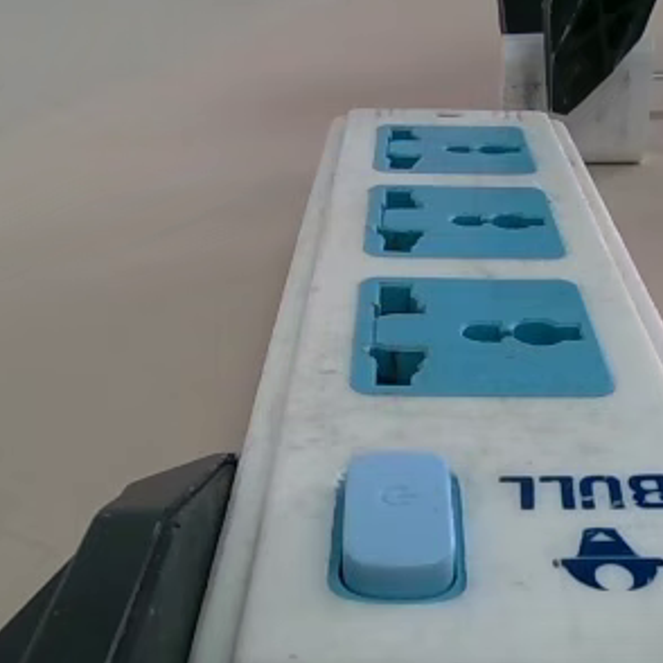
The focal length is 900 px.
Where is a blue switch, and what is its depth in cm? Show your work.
Location: (400, 533)
Edges: (339, 526), (458, 526)
Size in the image = 458 - 339 = 119 px
Real size ≈ 1.1 cm
Depth = focal length * real size / size in the image = 900 * 1.1 / 119 = 8.3 cm
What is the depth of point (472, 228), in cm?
15.2
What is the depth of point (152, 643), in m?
0.068
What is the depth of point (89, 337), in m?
0.177
